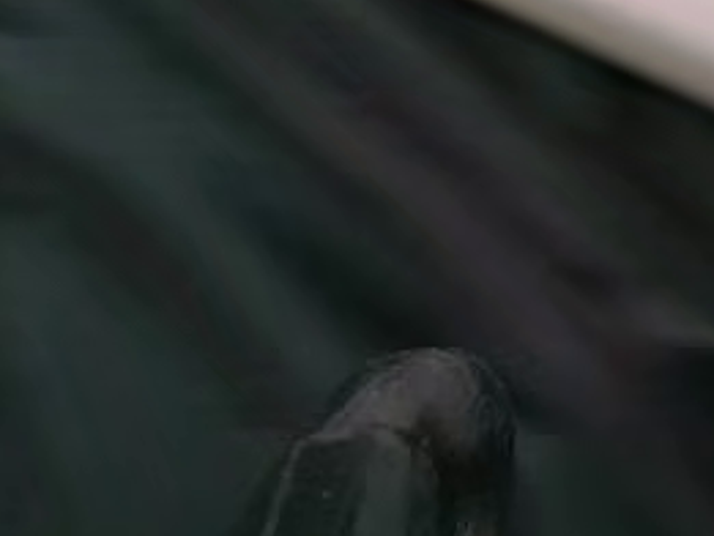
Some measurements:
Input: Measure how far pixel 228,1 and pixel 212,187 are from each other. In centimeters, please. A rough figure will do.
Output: roughly 3 centimeters
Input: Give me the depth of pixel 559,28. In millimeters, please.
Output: roughly 169 millimeters
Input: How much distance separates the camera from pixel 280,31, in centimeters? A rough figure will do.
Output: roughly 18 centimeters
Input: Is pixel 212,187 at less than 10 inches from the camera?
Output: yes
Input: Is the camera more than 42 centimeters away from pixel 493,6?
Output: no
